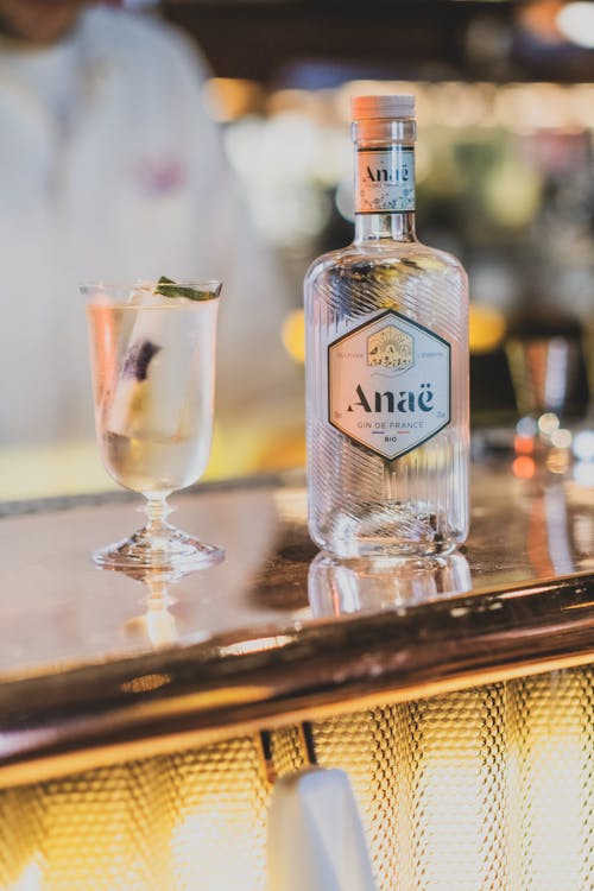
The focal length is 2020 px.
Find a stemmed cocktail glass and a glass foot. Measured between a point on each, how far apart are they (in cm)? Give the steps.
Stemmed cocktail glass: pixel (155, 408), depth ≈ 113.2 cm
Glass foot: pixel (159, 551), depth ≈ 114.5 cm
Offset in the image plane ≈ 8.1 cm
Depth offset = 114.5 − 113.2 = 1.3 cm
Distance = √(offset in the image plane² + depth offset²) = √(8.1² + 1.3²) = 8.2 cm
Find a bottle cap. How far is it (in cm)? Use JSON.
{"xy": [383, 107], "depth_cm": 108.1}
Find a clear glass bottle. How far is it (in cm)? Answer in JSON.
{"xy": [387, 366], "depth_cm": 110.1}
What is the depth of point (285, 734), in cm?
104.4
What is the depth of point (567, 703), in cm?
112.4
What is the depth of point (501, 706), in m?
1.102
